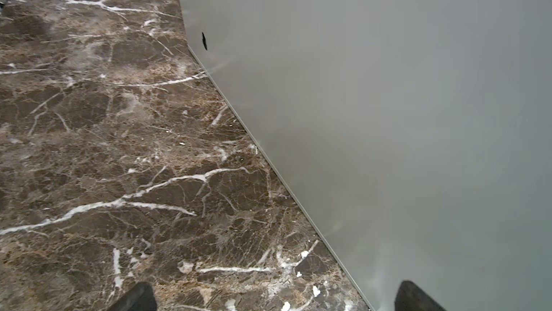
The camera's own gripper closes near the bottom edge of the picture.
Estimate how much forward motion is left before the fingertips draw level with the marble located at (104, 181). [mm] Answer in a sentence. To be level with the marble located at (104, 181), the gripper must still advance 200 mm.
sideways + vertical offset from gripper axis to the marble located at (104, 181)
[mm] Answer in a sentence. In the gripper's frame, pointing the fingers straight at the marble located at (104, 181) calls for a shift of 206 mm to the left and 69 mm down.
